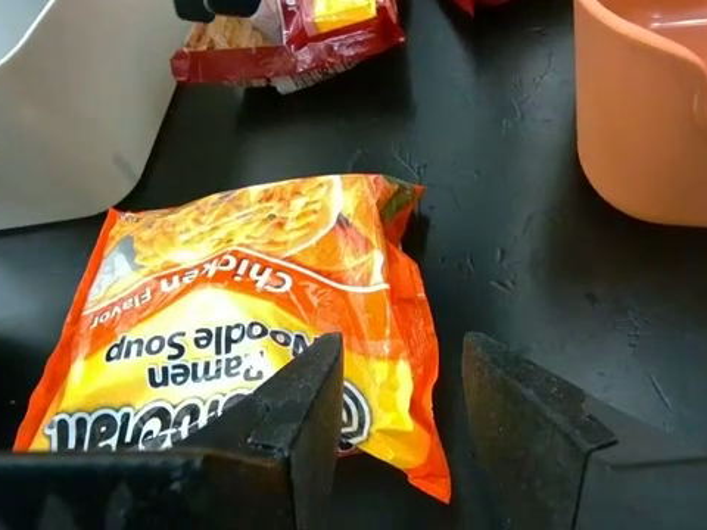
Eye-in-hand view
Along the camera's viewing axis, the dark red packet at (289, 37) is 22.7 centimetres out.
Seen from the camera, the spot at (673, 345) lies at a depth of 14.1 centimetres.
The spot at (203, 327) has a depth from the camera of 14.7 centimetres.
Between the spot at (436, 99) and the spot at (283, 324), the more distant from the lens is the spot at (436, 99).
